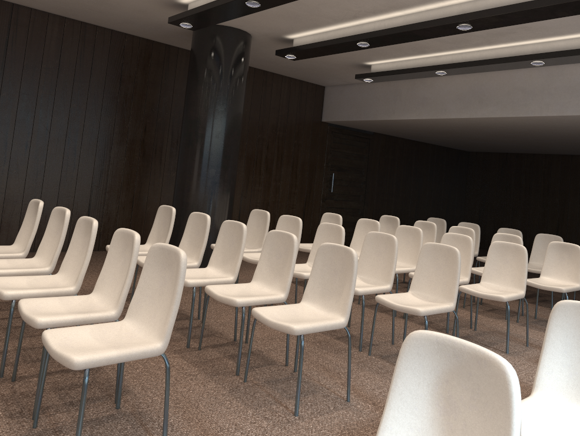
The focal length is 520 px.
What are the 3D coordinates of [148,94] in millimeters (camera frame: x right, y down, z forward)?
(-2138, -1848, 7585)

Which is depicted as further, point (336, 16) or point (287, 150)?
point (287, 150)

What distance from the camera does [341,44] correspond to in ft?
19.2

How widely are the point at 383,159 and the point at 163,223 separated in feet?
22.8

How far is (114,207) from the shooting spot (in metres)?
7.52

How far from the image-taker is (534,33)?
5.44 m

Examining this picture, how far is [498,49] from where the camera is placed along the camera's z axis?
614 cm

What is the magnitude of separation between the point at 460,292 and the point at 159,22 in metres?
4.85

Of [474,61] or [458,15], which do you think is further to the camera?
[474,61]

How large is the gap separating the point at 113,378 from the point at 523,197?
1144 cm

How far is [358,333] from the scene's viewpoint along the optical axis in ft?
15.7

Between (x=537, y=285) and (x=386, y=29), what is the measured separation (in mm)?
3136

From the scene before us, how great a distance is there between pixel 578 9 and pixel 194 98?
4336 millimetres

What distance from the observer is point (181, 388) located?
128 inches

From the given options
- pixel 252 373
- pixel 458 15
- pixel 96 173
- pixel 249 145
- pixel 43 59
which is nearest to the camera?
pixel 252 373

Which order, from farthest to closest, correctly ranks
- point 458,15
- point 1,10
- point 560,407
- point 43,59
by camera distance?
point 43,59 > point 1,10 > point 458,15 > point 560,407

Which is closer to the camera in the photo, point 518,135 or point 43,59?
point 43,59

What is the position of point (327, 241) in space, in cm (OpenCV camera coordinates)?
(37, 22, 521)

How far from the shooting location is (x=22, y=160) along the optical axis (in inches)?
261

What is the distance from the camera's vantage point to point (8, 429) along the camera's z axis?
2613mm

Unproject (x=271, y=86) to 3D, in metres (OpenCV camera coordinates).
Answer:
(-0.34, -2.35, 9.05)

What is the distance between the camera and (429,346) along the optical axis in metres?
1.60

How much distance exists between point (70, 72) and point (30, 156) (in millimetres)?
1232
